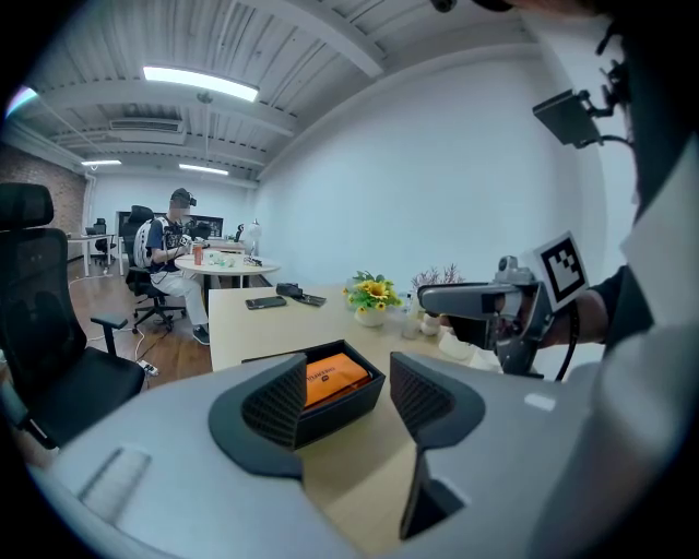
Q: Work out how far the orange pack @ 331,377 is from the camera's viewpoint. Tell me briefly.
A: About 24.1 cm from the camera.
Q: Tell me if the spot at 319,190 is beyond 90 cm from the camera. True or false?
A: True
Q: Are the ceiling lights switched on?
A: Yes, they are
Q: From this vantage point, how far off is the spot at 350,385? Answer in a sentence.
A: The camera is 23.9 cm from the spot at 350,385.
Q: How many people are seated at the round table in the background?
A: One person
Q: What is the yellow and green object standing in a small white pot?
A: It is a potted arrangement of yellow flowers with green leaves.
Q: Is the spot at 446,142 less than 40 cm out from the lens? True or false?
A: False
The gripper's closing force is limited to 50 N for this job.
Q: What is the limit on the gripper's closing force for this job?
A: The gripper's closing force is limited to 50 N.
